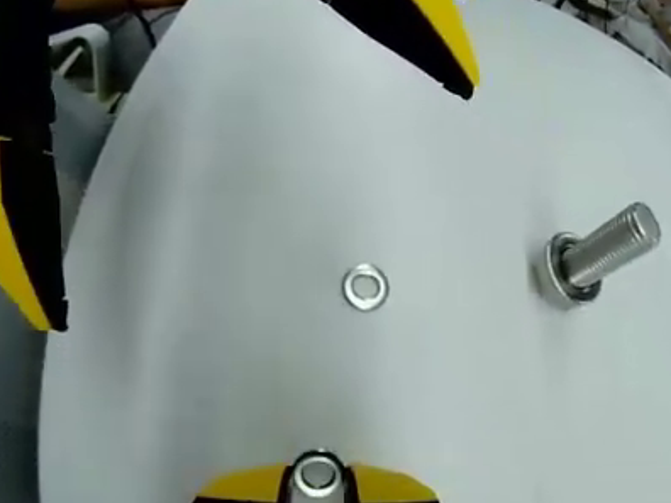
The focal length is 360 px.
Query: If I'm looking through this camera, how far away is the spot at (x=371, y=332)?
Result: ~141 mm
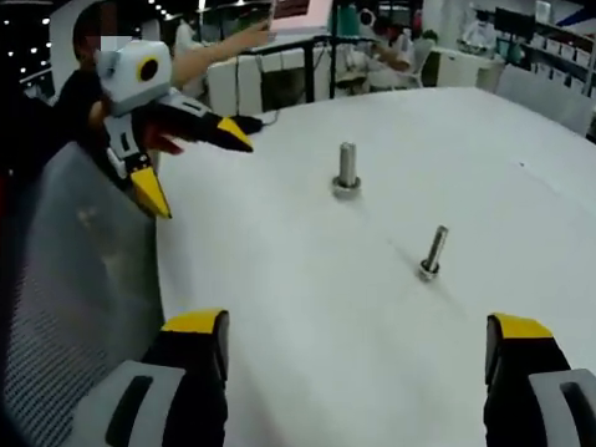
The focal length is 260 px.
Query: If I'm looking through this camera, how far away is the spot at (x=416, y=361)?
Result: ~166 mm
